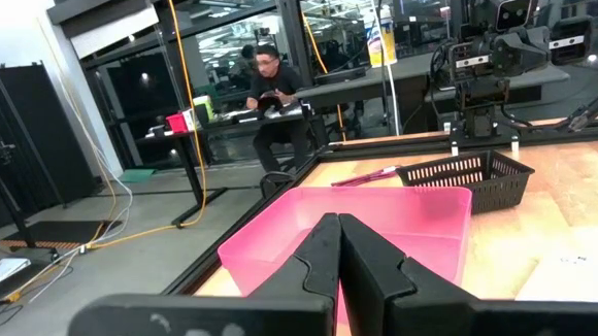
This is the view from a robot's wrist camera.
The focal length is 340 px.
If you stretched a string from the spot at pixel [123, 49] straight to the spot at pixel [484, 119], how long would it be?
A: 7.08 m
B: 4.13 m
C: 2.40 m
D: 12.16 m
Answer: B
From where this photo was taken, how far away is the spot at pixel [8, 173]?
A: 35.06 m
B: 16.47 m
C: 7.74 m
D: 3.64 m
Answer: D
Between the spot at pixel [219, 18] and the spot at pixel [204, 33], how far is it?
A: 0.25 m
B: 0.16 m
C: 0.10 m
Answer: A
